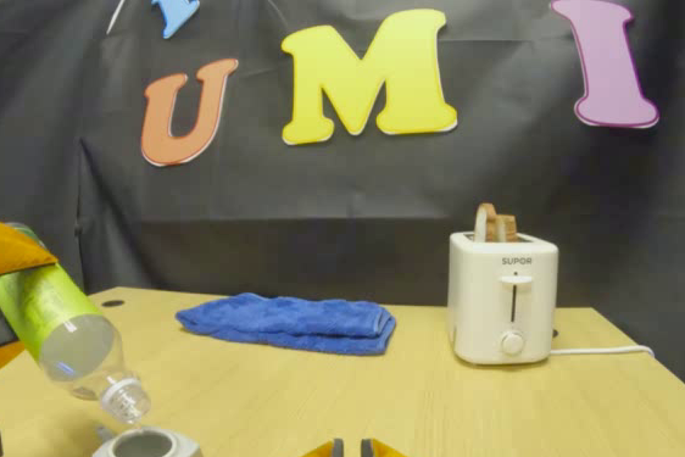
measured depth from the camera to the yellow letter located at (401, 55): 62.7 cm
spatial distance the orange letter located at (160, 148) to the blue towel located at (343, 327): 73.8 cm
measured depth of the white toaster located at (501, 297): 42.4 cm
